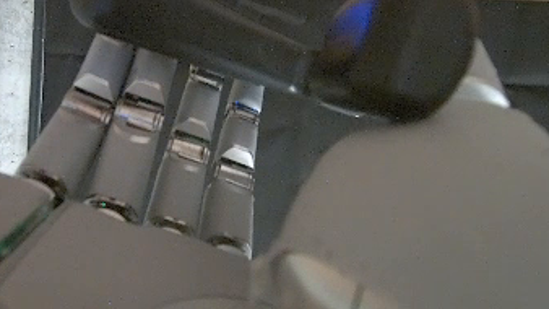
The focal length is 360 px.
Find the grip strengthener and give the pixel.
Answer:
(207,20)

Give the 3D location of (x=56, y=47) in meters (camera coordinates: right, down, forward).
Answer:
(-0.365, -0.166, 0.540)

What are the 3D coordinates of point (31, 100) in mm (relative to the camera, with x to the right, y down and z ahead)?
(-429, -89, 563)

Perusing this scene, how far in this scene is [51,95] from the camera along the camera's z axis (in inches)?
21.77

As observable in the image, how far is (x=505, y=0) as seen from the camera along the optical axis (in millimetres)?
414

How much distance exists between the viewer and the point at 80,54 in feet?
1.738

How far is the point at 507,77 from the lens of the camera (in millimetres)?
420

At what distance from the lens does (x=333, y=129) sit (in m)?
0.455

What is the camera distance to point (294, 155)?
469 millimetres

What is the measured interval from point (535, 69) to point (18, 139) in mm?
735

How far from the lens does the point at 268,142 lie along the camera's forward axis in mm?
474

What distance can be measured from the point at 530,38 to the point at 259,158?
294mm

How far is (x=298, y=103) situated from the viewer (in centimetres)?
46.2
